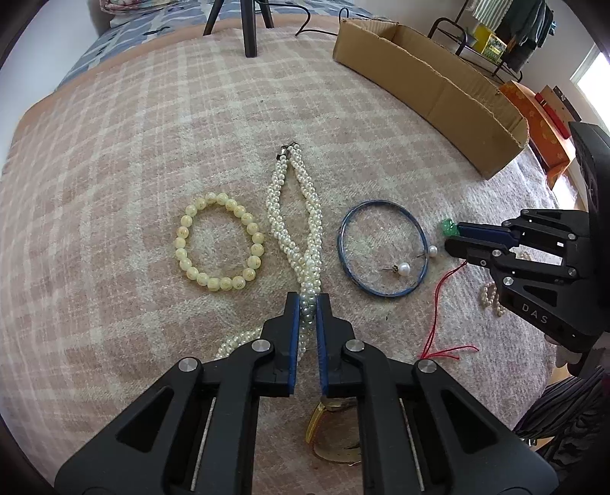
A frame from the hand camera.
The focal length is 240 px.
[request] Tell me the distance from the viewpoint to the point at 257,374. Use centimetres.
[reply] approximately 6 centimetres
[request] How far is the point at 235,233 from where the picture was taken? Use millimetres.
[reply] approximately 140 millimetres
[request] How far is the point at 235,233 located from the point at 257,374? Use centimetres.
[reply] approximately 9 centimetres
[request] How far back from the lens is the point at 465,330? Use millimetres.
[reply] approximately 139 millimetres
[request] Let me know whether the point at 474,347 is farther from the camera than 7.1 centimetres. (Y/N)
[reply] Y
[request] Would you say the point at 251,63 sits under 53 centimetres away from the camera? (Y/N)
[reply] Y
